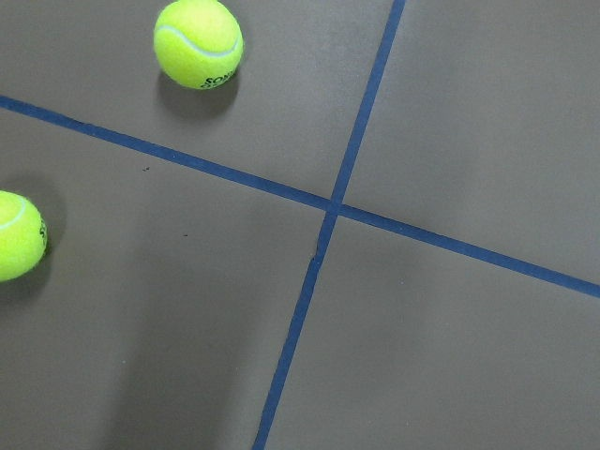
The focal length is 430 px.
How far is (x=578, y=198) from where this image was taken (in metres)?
0.366

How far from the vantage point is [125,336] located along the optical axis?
348mm

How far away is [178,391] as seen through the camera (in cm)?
34.5

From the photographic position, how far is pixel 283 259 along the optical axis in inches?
14.03

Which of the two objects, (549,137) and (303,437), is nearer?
(303,437)

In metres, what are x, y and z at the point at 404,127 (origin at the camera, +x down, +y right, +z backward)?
(-0.082, 0.088, -0.368)

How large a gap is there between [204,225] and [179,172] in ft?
0.163

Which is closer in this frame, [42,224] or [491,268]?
[42,224]

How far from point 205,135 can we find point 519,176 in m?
0.267

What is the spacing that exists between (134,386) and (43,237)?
13.6 cm

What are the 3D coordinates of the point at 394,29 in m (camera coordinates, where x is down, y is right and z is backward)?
(-0.167, 0.080, -0.373)

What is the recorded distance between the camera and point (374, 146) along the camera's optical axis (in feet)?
1.201

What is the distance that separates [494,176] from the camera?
366mm

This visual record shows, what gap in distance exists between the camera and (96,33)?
1.215 feet

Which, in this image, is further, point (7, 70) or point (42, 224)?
point (7, 70)

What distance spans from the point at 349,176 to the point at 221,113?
0.392 feet

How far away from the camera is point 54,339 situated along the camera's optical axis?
34.7cm

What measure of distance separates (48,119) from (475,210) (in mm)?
366

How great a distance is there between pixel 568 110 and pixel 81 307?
1.445 ft

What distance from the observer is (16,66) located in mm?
366

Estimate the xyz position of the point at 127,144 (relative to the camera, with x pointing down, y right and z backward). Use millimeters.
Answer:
(-66, -145, -361)
